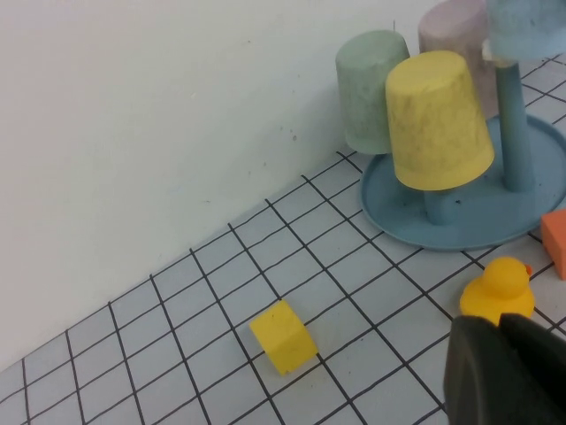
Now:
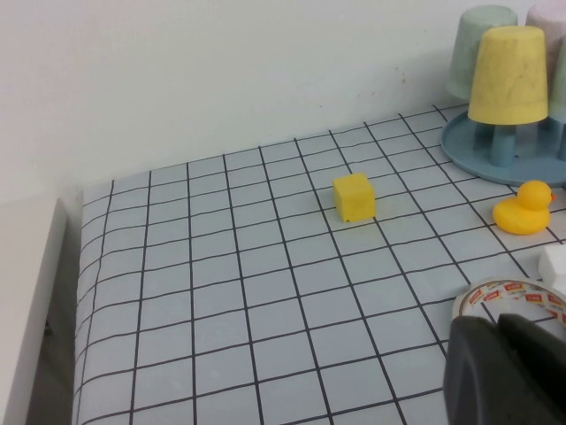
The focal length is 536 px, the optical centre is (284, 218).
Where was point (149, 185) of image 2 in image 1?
[25, 384]
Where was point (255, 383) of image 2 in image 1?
out of view
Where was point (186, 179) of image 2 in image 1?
[69, 359]
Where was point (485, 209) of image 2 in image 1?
[447, 299]
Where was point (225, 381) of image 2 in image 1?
out of view
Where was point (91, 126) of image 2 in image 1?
out of view
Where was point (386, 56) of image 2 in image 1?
[264, 121]
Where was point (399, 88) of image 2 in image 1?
[293, 149]
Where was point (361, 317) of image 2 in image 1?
out of view
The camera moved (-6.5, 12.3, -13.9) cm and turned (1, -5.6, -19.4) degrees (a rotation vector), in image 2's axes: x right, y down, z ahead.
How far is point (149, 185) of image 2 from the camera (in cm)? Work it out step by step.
In image 1: (25, 384)
Lens distortion: small
Corrected for the turn = (25, 384) rotated by (-1, 5.6, 19.4) degrees = (46, 303)
Parallax in y = 303 - 185 = 118 px
Pixels from centre = 303 - 218 = 85 px
Depth = (focal length * move down - pixels from centre * move ahead) / parallax = (536 * 12.3 - 85 * (-13.9)) / 118 = (6592.8 - (-1181.5)) / 118 = 7774.3 / 118 = 65.9 cm
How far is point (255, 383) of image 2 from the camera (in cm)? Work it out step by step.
In image 1: out of view, so can't triangulate
Depth by eye ~ 40.9 cm
